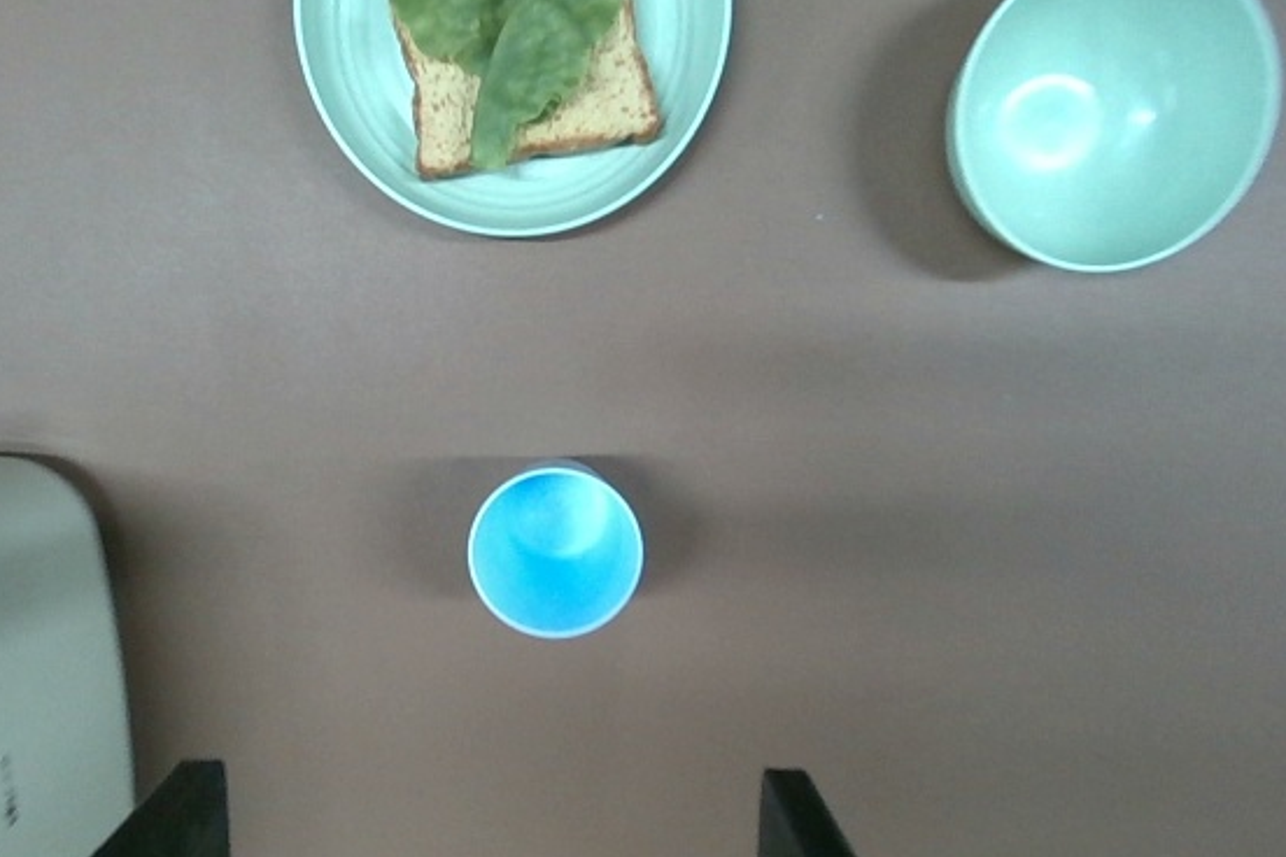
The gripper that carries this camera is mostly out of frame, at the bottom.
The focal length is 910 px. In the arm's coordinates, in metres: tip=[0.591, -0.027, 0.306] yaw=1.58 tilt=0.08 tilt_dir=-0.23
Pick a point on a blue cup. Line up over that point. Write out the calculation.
Blue cup: pixel (557, 541)
Spot straight below the gripper: (543, 499)
Error right in the image ≈ 0.007 m
Error up in the image ≈ -0.023 m
Image right, in the arm's axes = (cos(yaw), sin(yaw)) = (cos(1.58), sin(1.58)) = (-0.009, 1.000)
Image up, in the arm's axes = (-sin(yaw), cos(yaw)) = (-1.000, -0.009)
Move = error right × image right + error up × image up = 0.007 × (-0.009, 1.000) + (-0.023) × (-1.000, -0.009) = (0.023, 0.007) m
New position = tip + move = (0.591, -0.027) + (0.023, 0.007) = (0.614, -0.020) m
Length of the move = √(0.023² + 0.007²) = 0.024 m
Lined up before moving (within 0.02 m)? 0.024 ≥ 0.02, so no
